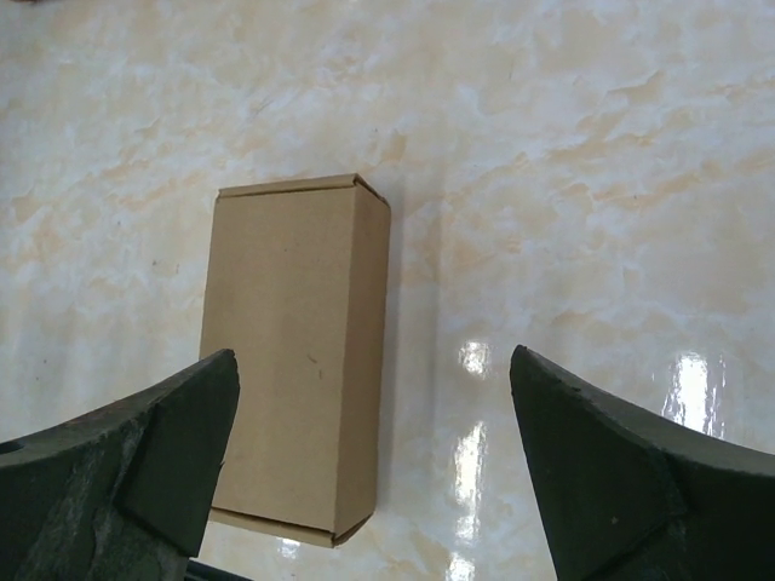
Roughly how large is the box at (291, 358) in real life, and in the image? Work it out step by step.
Actual size ~ 18.2 cm
Edge pixels: (283, 535), (300, 181)
Size in pixels = sqrt((300 - 283)**2 + (535 - 181)**2) = 354 px
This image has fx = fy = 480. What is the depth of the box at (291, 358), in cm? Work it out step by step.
Distance from the camera = focal length * actual size / size in pixels = 480 * 18.2 / 354 = 24.7 cm
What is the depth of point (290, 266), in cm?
25.3
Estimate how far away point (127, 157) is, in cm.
38.2
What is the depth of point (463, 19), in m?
0.294
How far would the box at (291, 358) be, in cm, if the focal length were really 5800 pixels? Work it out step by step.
Distance from the camera = focal length * actual size / size in pixels = 5800 * 18.2 / 354 = 298.2 cm
